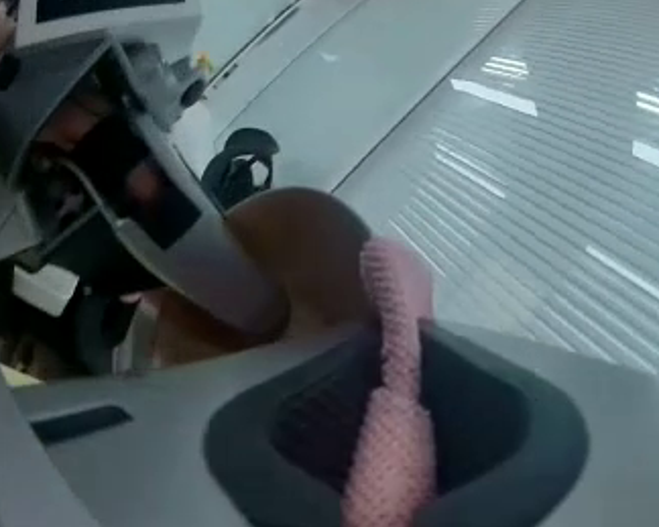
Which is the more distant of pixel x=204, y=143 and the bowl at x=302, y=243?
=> Pixel x=204, y=143 is further.
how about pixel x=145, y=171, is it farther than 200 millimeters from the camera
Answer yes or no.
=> No
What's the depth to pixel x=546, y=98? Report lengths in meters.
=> That's 0.422 meters.
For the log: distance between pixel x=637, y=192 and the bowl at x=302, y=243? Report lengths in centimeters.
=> Close to 46.8 centimeters.
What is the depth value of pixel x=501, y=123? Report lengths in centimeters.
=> 47.6 centimeters.
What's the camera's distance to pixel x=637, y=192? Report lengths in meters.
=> Depth: 0.289 meters.
